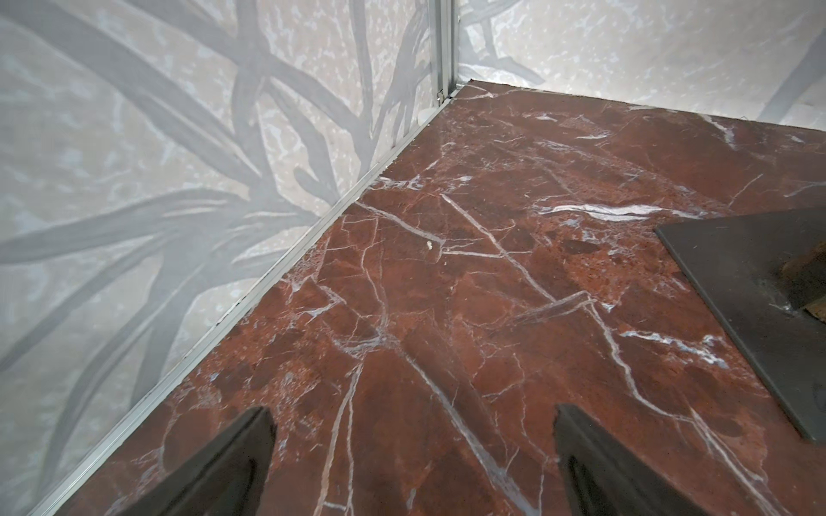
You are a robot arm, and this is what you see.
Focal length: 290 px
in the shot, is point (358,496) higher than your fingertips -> no
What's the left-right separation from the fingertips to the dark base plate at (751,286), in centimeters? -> right: 23.0
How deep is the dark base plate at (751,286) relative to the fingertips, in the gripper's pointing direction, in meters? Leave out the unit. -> 0.103
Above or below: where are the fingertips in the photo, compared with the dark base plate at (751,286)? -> below
